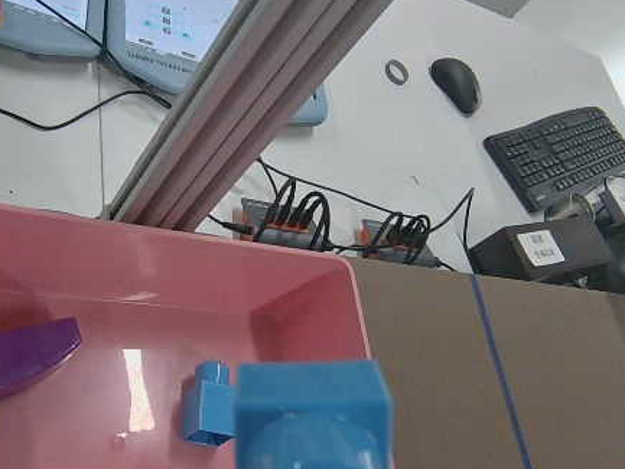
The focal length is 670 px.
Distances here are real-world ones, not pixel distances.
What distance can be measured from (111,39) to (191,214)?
1.147 ft

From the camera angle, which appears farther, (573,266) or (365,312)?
(573,266)

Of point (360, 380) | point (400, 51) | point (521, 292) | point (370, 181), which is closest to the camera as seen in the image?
point (360, 380)

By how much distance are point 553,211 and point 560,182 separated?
0.081 m

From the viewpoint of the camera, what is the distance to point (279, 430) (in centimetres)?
15.1

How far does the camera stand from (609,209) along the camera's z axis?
1141 mm

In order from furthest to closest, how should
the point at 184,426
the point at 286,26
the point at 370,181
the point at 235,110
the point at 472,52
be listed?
the point at 472,52 > the point at 370,181 > the point at 184,426 > the point at 235,110 > the point at 286,26

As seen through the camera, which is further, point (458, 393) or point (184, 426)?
point (458, 393)

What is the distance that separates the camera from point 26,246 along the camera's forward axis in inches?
16.86

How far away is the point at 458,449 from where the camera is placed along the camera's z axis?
63.8cm

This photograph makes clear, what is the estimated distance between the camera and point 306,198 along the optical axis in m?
0.740

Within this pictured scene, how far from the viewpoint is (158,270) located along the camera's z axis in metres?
0.485

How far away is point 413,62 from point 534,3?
1.394 metres

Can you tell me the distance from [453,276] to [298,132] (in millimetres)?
291

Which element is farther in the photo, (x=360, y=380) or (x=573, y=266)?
(x=573, y=266)

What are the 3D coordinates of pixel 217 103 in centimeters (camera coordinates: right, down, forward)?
(-5.7, -7.8, 39.9)

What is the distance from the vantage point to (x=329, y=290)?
540 mm

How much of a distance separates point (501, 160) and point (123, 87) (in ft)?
2.128

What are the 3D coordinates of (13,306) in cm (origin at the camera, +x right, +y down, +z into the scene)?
(-21.4, 5.2, 46.6)

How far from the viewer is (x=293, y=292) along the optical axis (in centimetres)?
55.6

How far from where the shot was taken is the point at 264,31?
14.10 inches

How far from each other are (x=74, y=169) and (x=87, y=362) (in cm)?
27.1

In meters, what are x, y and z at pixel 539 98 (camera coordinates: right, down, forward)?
(0.439, -0.263, 1.346)
